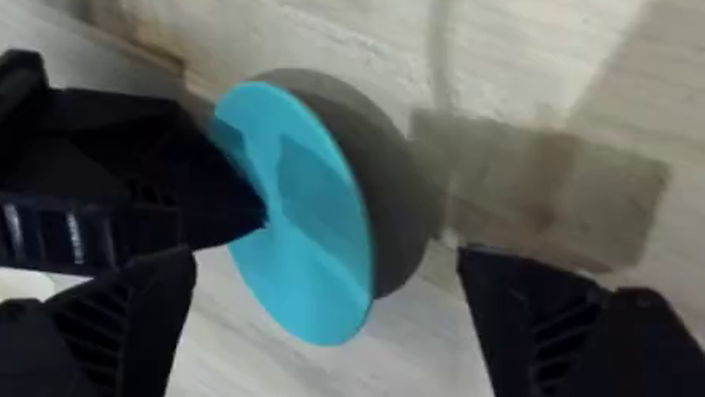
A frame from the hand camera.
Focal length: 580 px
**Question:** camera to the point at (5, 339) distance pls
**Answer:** 5.2 inches

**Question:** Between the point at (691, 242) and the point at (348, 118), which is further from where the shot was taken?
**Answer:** The point at (348, 118)

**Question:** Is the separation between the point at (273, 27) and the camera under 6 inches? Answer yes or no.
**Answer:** No

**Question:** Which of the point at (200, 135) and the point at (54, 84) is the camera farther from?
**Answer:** The point at (54, 84)

